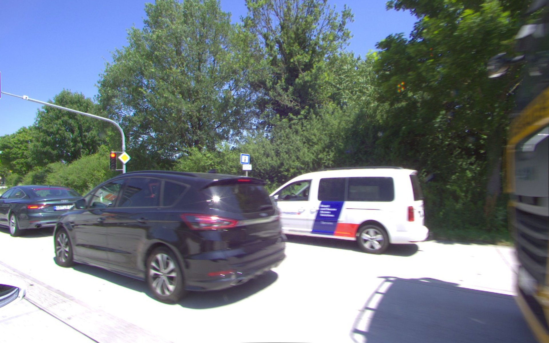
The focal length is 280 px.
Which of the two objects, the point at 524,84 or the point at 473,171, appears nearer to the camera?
the point at 524,84

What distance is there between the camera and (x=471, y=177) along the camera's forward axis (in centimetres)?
1114

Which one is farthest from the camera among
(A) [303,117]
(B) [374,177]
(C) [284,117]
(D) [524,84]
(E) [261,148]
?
(C) [284,117]

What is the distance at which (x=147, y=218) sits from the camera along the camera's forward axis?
3.69 metres

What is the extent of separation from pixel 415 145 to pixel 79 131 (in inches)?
1592

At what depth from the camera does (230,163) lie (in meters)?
16.7

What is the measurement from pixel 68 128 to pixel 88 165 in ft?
47.9

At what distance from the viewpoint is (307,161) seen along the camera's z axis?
14.3 m

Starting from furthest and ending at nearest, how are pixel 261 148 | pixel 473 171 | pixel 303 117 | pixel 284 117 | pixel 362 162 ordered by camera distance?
1. pixel 284 117
2. pixel 303 117
3. pixel 261 148
4. pixel 362 162
5. pixel 473 171

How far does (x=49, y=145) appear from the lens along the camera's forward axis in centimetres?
3669

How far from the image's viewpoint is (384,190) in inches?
248

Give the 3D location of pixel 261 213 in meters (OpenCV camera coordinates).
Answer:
(-0.18, 0.47, 3.79)

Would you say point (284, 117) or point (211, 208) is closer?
point (211, 208)

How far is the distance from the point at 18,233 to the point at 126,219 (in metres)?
6.43

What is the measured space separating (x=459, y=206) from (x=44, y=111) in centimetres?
4666

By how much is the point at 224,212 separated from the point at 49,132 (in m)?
44.6

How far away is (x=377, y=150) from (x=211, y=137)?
12.7m

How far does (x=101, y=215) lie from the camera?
426cm

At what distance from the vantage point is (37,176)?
38155mm

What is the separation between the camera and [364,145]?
1376cm

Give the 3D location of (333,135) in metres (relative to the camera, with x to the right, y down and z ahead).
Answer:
(3.20, -2.17, 15.40)

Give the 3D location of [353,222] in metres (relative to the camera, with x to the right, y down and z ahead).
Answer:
(1.75, 0.97, 6.26)

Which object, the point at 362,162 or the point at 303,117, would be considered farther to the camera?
the point at 303,117
